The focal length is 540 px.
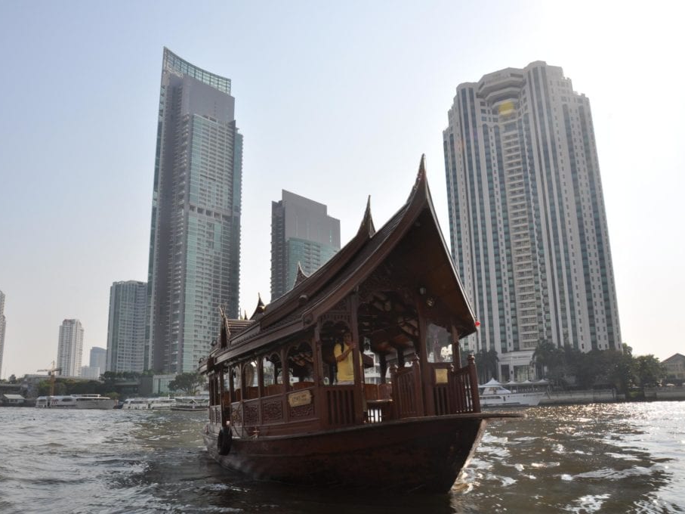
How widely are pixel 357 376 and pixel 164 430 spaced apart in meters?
26.4

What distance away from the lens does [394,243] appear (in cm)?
853

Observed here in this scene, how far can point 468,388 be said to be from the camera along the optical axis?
8.34m

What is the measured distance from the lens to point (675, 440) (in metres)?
17.7

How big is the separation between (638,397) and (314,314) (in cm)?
7060

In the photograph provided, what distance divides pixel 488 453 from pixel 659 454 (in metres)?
4.20

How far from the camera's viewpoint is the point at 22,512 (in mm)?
8591

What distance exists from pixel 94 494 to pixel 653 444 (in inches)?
616

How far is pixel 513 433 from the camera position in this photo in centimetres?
2183

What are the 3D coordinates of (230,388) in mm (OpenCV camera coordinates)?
(-2598, 3050, 12461)

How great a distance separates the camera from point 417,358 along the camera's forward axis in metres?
7.73

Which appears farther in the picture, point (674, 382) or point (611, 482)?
point (674, 382)

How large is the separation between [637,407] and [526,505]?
153ft

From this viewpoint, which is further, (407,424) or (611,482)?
(611,482)

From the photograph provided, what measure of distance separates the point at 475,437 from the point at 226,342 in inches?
271

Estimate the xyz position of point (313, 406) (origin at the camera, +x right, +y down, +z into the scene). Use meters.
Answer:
(-0.46, 2.37, 8.55)

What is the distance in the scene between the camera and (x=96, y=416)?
54.0m

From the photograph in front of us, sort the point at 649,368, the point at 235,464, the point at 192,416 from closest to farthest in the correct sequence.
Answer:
the point at 235,464, the point at 192,416, the point at 649,368

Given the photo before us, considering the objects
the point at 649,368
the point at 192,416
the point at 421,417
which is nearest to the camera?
the point at 421,417

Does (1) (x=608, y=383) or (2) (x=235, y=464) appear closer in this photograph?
(2) (x=235, y=464)

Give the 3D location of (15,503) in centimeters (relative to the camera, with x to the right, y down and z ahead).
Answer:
(-570, 431, 927)

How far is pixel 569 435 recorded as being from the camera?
2038cm

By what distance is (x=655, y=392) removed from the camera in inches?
2624
